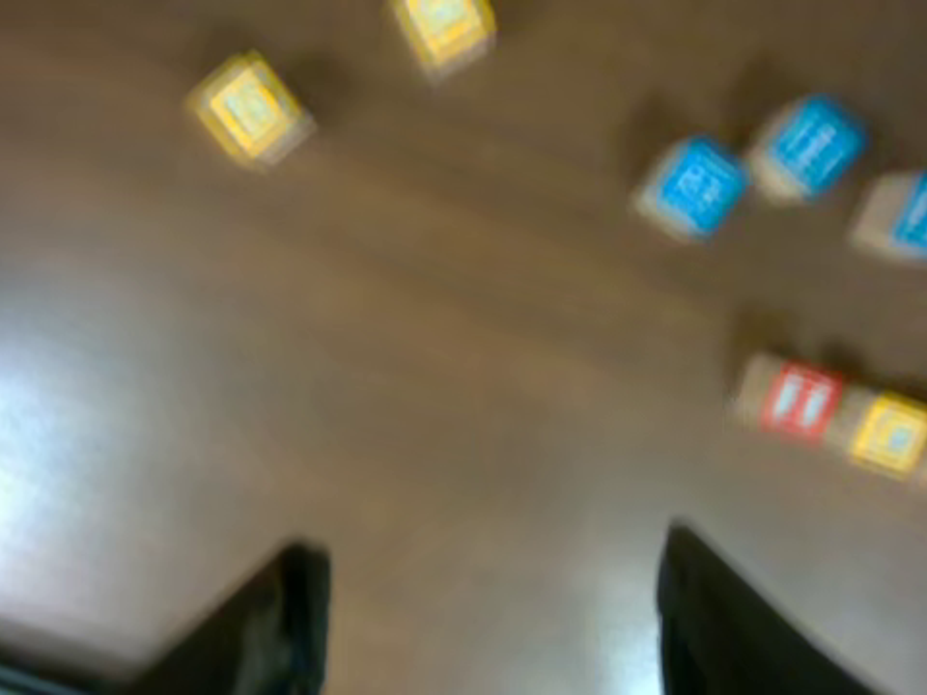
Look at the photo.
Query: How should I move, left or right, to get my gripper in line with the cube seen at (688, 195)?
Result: right
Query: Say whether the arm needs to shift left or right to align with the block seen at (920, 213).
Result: right
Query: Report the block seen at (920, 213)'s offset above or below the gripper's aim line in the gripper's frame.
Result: up 0.5 centimeters
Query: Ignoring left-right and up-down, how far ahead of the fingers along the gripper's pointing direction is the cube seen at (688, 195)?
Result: around 20.6 centimeters
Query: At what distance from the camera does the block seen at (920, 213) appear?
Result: around 27.5 centimeters
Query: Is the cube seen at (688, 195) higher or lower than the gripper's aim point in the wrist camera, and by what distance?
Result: up 1.1 centimeters
